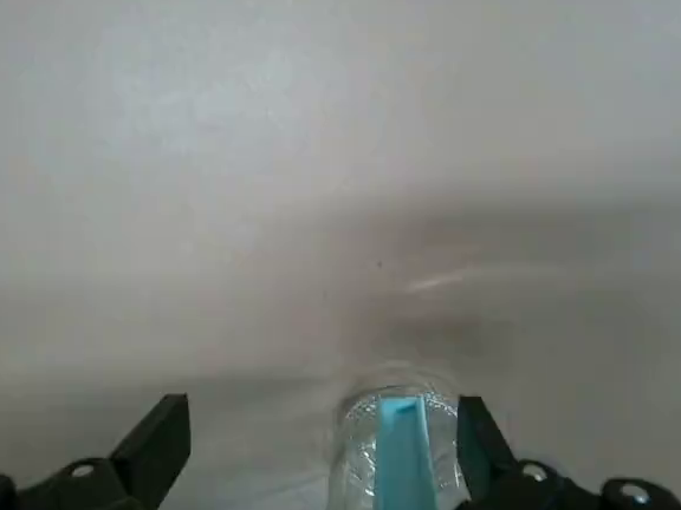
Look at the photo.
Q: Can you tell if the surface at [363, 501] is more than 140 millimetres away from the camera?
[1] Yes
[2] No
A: 1
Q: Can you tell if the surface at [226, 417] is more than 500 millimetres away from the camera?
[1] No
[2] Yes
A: 1
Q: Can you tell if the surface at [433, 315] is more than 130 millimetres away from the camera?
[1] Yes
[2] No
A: 1
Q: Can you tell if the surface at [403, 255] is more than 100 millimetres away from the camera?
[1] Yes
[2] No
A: 1
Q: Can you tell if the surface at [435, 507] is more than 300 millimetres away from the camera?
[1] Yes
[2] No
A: 2
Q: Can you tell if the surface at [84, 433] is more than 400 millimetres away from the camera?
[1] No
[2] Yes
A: 1
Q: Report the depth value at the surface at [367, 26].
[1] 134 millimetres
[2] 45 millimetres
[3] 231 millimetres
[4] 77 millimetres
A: 3
